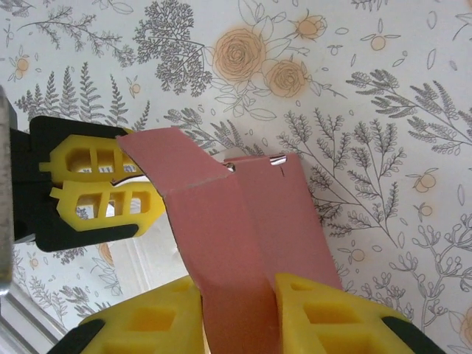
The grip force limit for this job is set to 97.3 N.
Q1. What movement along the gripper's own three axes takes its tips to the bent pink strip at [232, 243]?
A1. left 0.3 centimetres, up 1.9 centimetres and back 0.2 centimetres

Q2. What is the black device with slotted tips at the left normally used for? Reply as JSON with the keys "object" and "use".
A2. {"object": "robot gripper", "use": "grasping and holding things"}

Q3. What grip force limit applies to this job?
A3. 97.3 N

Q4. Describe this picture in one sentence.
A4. Yellow-and-black grippers reach in from the left and the bottom around a folded pink piece of thin material, above a pale surface printed with flowers and leaves.

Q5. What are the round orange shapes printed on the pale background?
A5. Printed flowers

